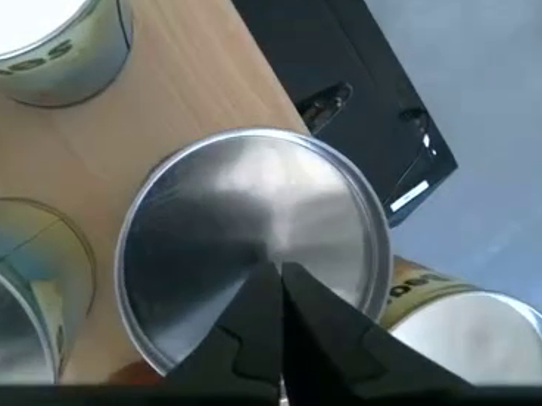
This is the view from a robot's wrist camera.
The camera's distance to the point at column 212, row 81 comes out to 200 millimeters.
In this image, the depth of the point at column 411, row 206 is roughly 792 millimeters.
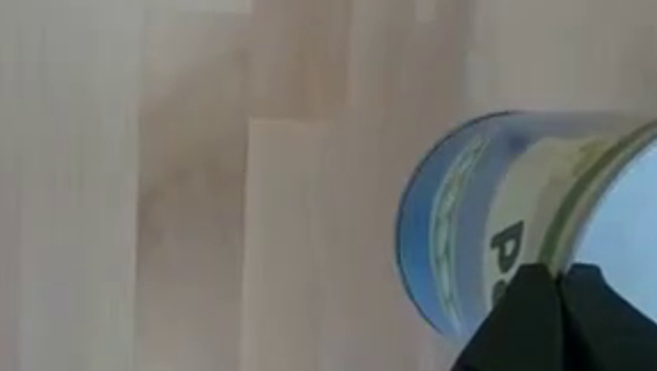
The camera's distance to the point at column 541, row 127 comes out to 154 millimeters.
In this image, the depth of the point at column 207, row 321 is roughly 369 millimeters.
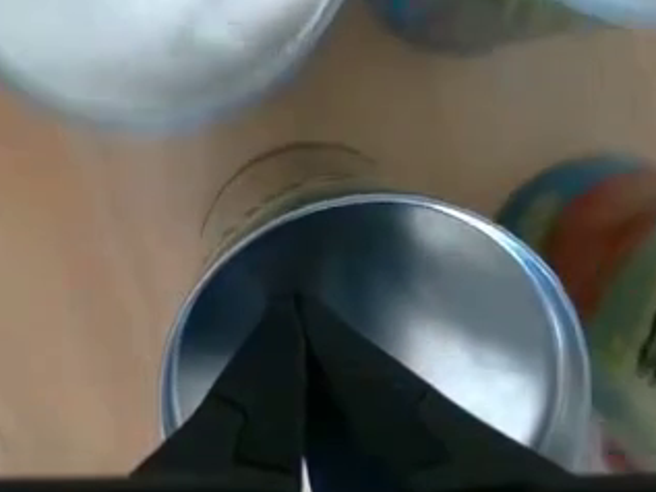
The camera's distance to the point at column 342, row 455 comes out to 77 millimeters.
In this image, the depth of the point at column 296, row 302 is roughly 107 millimeters.
